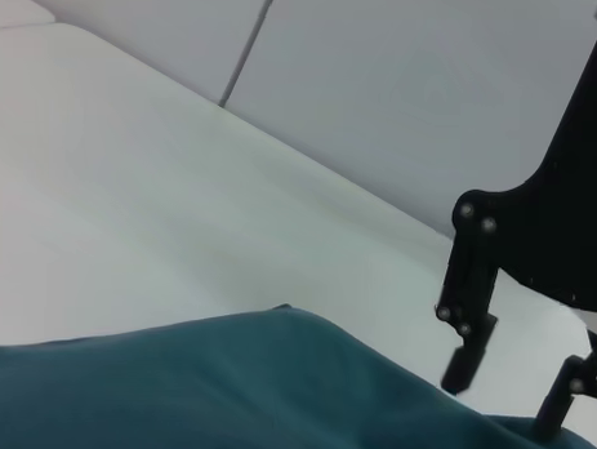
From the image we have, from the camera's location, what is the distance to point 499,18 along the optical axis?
67.9 cm

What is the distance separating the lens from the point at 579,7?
66.1 cm

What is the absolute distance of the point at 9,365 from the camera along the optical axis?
305 mm

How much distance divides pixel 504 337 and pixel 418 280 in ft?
0.25

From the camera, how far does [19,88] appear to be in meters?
0.59

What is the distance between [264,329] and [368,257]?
0.23 m

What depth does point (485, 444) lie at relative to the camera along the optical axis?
0.37 metres

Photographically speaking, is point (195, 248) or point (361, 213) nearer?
point (195, 248)

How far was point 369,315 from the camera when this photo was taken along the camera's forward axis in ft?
1.73

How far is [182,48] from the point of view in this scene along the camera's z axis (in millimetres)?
767

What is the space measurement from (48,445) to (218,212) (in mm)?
296

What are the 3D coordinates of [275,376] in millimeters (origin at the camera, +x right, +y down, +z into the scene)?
(-11, 72, 372)

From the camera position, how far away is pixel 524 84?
691 mm

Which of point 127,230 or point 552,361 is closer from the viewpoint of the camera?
point 127,230

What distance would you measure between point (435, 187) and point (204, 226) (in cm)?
28.9

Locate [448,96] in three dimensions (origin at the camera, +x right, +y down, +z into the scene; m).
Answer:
(0.132, -0.114, 0.710)

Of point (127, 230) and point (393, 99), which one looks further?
point (393, 99)

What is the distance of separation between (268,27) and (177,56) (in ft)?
0.32

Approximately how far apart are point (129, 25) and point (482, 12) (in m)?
0.34

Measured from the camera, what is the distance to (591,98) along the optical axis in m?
0.28

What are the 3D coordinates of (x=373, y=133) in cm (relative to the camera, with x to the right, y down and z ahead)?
(7.0, -8.5, 74.0)
